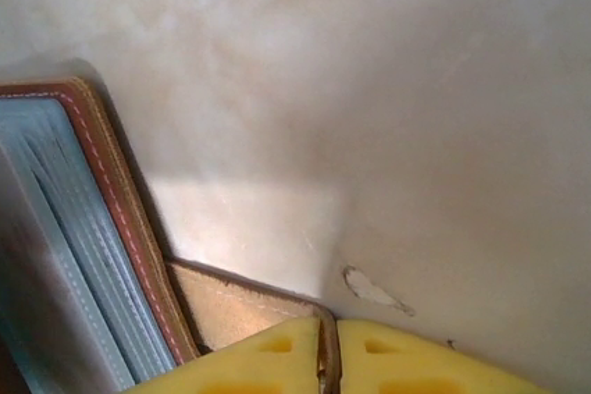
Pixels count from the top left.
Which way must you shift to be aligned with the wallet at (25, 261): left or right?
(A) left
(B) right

(A) left

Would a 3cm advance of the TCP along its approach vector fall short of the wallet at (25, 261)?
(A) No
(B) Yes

(A) No

